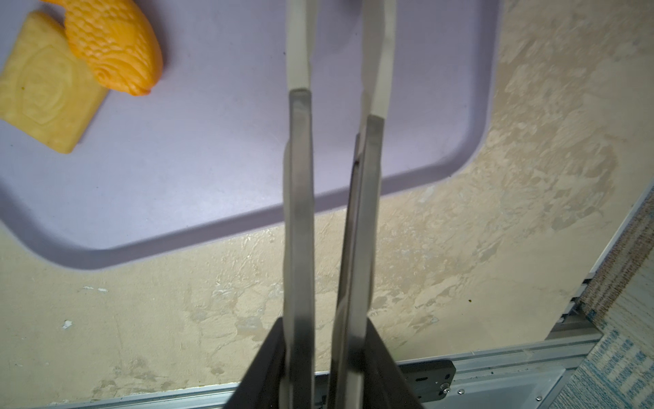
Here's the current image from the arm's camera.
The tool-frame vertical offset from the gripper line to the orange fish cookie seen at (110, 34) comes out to 11 cm up.
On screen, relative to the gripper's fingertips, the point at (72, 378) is lower.
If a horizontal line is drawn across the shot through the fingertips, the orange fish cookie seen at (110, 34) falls above it.
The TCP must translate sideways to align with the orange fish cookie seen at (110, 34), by 10 cm to the left.
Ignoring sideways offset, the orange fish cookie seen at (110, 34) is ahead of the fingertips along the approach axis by 7 cm.
